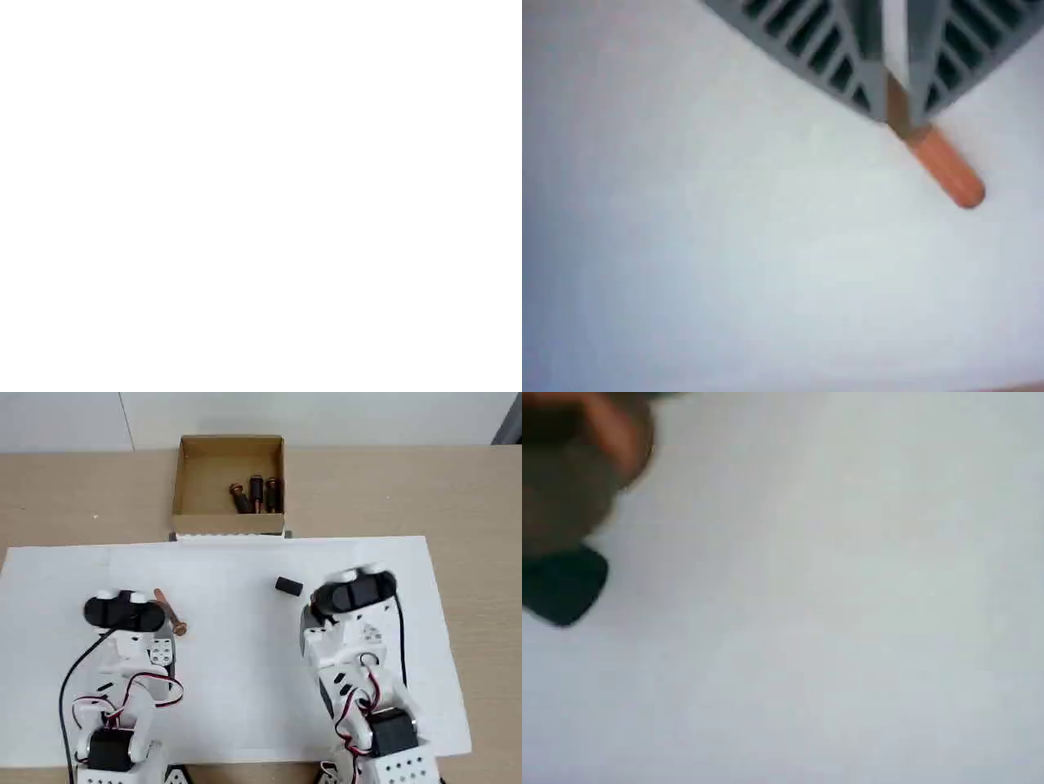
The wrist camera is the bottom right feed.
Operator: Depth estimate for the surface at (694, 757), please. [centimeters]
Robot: Approximately 22.9 centimeters.
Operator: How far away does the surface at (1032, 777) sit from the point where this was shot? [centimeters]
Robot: 20.3 centimeters.
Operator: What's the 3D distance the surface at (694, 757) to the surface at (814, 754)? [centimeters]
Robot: Around 5.1 centimeters.
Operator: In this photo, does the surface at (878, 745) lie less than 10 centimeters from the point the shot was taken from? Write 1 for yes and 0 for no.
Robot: 0
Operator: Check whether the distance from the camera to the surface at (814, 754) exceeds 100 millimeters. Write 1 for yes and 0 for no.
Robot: 1
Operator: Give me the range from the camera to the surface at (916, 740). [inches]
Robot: Estimated at 8.5 inches.
